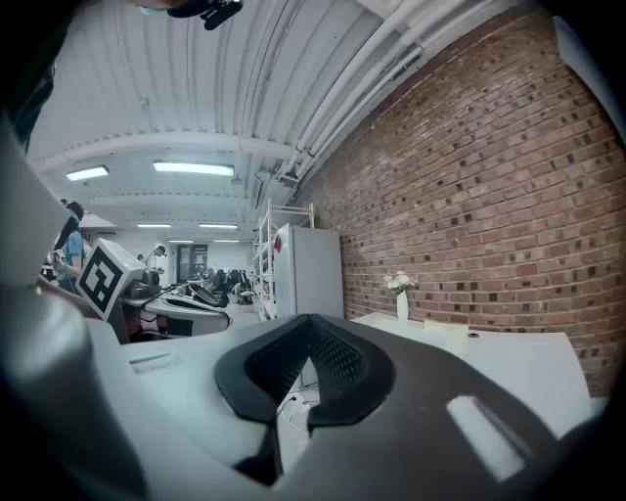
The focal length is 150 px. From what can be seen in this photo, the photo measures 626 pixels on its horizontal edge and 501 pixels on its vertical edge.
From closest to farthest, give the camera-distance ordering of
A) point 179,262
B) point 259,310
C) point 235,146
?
point 235,146 < point 259,310 < point 179,262

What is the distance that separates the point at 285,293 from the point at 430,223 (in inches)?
48.00

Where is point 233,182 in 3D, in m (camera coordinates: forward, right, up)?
(2.043, -1.238, 0.988)

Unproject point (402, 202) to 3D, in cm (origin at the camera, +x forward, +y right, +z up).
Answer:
(91.9, 62.7, 30.6)

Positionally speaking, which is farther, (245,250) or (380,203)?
(245,250)

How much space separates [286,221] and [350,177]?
110.0cm

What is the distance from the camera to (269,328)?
3.08 inches

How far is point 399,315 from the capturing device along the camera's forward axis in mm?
851

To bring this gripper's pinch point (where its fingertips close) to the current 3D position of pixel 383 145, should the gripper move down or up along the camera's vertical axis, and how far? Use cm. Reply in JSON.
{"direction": "up", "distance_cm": 88.5}

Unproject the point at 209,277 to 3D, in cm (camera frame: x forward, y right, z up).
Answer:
(405.8, -323.9, -99.5)

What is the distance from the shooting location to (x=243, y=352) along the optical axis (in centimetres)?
5.1

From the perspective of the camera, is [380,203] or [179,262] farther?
[179,262]

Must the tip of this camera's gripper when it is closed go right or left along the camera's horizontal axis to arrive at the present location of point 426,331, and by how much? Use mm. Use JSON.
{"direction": "right", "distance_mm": 623}

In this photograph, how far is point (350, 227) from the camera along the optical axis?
142.2cm

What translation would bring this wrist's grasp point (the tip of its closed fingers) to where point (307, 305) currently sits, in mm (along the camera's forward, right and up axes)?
(1085, -36, -452)

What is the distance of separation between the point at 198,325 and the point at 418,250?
1.060m

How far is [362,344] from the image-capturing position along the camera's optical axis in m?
0.063

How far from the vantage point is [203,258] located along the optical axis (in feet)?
13.679

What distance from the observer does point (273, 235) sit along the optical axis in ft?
5.729

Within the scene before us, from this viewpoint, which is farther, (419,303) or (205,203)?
(205,203)

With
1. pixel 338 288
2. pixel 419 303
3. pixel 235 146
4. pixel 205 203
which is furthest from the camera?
pixel 205 203

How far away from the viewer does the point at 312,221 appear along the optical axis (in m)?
1.967

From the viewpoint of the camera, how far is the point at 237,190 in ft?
9.846

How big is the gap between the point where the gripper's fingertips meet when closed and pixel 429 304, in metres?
0.995

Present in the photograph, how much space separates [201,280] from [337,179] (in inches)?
194.72

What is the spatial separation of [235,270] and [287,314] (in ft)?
12.843

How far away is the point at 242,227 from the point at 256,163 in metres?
2.767
